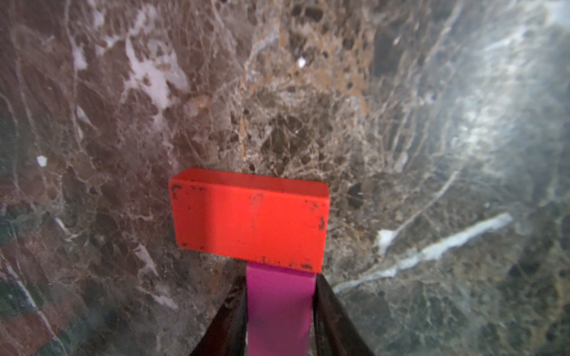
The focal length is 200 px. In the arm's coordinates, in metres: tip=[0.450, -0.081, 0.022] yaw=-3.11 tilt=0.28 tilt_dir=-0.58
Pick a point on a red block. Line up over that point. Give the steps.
Red block: pixel (249, 218)
Going straight down, the gripper lands at: (280, 285)
Error right in the picture ≈ -0.010 m
Error up in the picture ≈ 0.038 m
Picture right, in the arm's axes = (cos(yaw), sin(yaw)) = (cos(-3.11), sin(-3.11)) = (-1.000, -0.032)
Picture up, in the arm's axes = (-sin(yaw), cos(yaw)) = (0.032, -1.000)
Move = error right * picture right + error up * picture up = -0.010 * (-1.000, -0.032) + 0.038 * (0.032, -1.000) = (0.011, -0.038) m
Goal = tip + move = (0.450, -0.081) + (0.011, -0.038) = (0.461, -0.119) m
Distance to move = sqrt(0.011^2 + (-0.038)^2) = 0.040 m
Lined up already (within 0.02 m)? 0.040 >= 0.02, so no
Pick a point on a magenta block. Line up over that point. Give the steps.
Magenta block: pixel (279, 311)
Going straight down, the gripper lands at: (280, 285)
Error right in the picture ≈ 0.002 m
Error up in the picture ≈ -0.002 m
Picture right, in the arm's axes = (cos(yaw), sin(yaw)) = (cos(-3.11), sin(-3.11)) = (-1.000, -0.032)
Picture up, in the arm's axes = (-sin(yaw), cos(yaw)) = (0.032, -1.000)
Move = error right * picture right + error up * picture up = 0.002 * (-1.000, -0.032) + (-0.002) * (0.032, -1.000) = (-0.002, 0.002) m
Goal = tip + move = (0.450, -0.081) + (-0.002, 0.002) = (0.448, -0.079) m
Distance to move = sqrt((-0.002)^2 + 0.002^2) = 0.003 m
Lined up already (within 0.02 m)? 0.003 < 0.02, so yes
